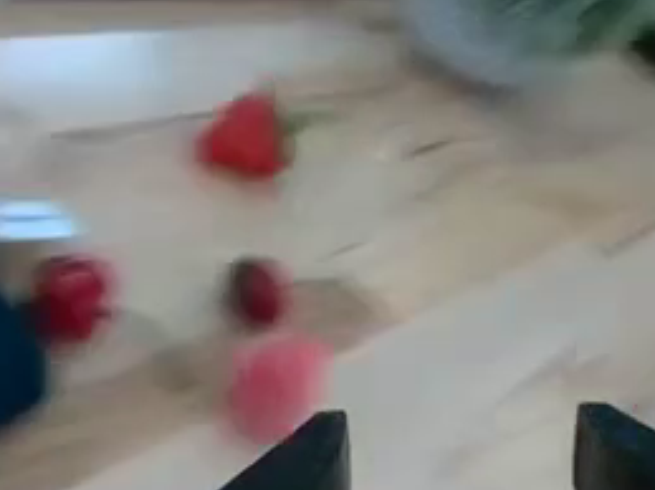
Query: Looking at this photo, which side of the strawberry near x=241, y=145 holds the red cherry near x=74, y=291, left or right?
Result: left
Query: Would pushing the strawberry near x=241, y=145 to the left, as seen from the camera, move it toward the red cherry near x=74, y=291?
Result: yes
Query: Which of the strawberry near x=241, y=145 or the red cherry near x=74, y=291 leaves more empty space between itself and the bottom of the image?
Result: the strawberry
